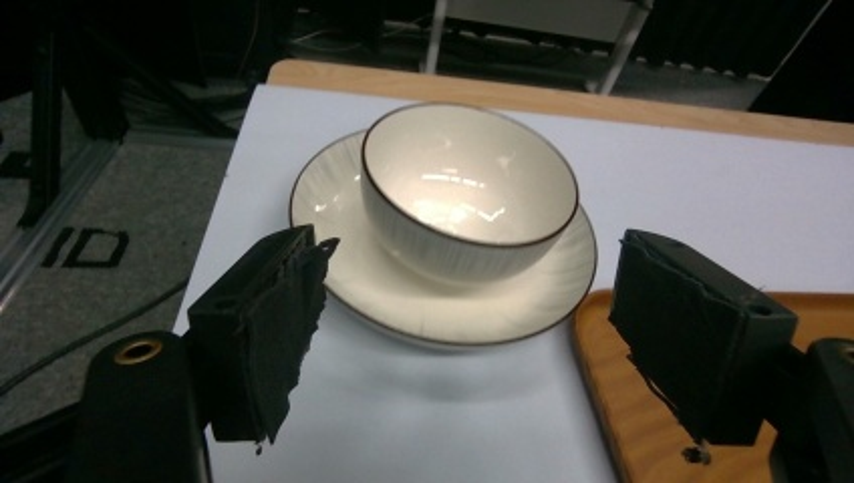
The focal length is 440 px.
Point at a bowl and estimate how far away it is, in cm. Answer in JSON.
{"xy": [454, 145], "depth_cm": 27.3}
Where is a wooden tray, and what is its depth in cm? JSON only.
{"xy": [647, 437], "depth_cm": 21.5}
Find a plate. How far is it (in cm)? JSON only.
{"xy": [488, 314], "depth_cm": 24.2}
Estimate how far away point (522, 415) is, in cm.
21.4
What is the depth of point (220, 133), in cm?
128.5
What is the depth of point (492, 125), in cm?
26.7
